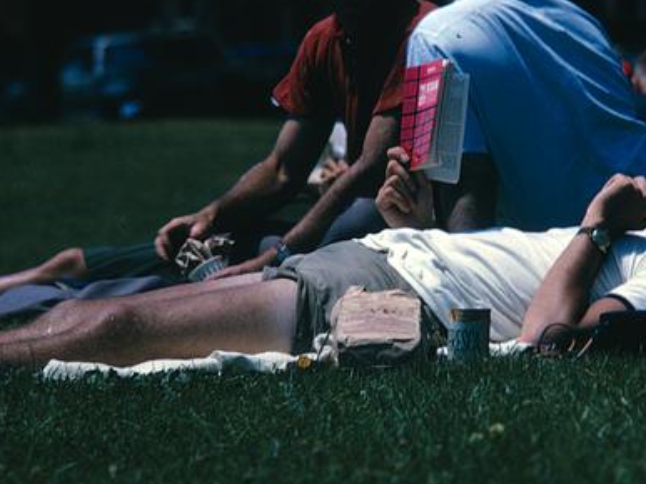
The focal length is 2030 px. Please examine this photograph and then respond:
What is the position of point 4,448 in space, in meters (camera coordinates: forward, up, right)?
(5.87, -0.59, -0.91)

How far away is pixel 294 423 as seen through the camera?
235 inches

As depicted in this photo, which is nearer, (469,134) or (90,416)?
(90,416)

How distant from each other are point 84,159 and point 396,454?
19444mm

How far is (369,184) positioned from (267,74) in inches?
923

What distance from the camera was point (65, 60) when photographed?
3705cm

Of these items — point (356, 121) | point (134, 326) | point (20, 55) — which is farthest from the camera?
point (20, 55)

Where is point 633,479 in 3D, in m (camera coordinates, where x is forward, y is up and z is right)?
(5.07, -0.60, 0.78)

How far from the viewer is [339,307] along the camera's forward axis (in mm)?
6742

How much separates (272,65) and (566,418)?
1080 inches

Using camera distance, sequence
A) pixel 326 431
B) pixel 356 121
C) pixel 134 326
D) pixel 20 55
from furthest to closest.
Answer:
pixel 20 55 → pixel 356 121 → pixel 134 326 → pixel 326 431

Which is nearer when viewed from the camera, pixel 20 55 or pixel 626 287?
pixel 626 287

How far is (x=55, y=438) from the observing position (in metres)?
5.96

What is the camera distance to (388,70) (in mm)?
8145

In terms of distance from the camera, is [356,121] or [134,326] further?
[356,121]

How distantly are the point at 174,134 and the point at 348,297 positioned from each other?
1940 centimetres

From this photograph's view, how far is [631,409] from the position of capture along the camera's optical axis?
5.81m

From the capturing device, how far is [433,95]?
7.22 m

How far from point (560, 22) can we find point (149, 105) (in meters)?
23.8

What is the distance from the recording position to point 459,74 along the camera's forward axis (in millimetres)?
7224

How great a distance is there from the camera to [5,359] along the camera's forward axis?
6.88 meters

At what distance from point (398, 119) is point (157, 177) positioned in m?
14.9

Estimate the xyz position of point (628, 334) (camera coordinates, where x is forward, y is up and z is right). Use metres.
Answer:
(6.60, -0.30, 1.00)
